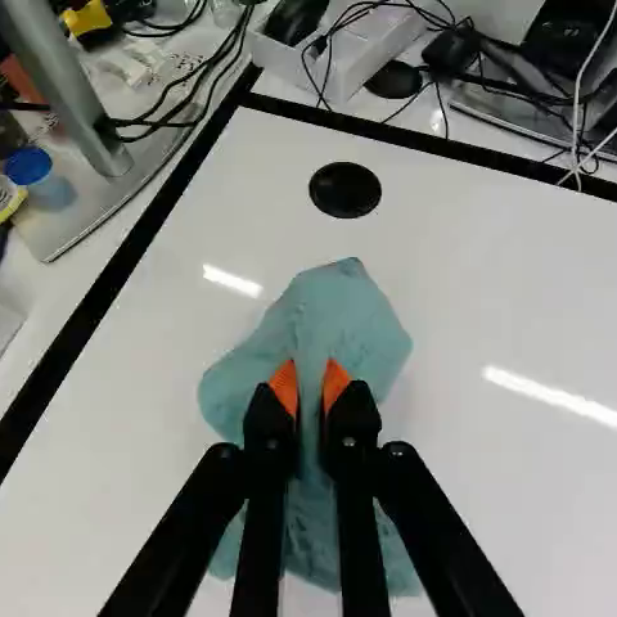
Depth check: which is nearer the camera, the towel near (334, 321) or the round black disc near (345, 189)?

towel

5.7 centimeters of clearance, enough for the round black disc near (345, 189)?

no

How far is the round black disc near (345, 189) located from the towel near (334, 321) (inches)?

10.0

